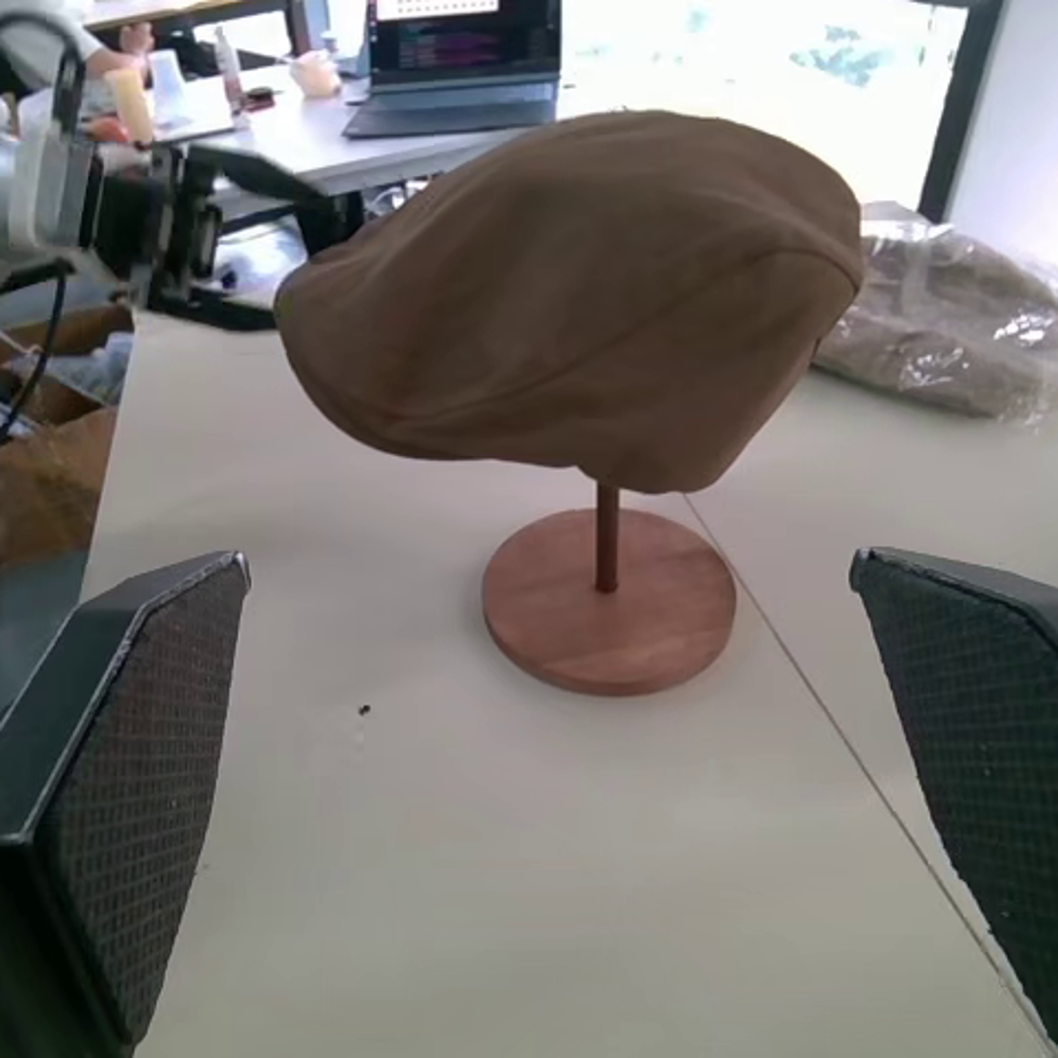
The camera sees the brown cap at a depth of 0.32 m.
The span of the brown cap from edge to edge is 0.14 m.
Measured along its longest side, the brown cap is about 0.22 m.
